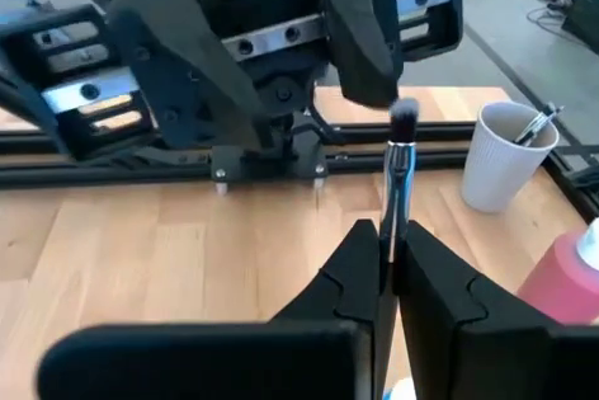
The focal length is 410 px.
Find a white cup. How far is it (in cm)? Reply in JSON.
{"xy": [504, 155], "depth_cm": 41.4}
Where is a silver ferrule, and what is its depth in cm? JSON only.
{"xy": [390, 217], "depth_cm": 9.2}
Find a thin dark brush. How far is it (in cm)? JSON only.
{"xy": [396, 160], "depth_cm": 8.8}
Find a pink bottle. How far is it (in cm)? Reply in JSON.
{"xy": [581, 276], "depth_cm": 25.6}
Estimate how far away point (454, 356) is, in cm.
6.1
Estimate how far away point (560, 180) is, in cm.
52.3
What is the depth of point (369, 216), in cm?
45.1
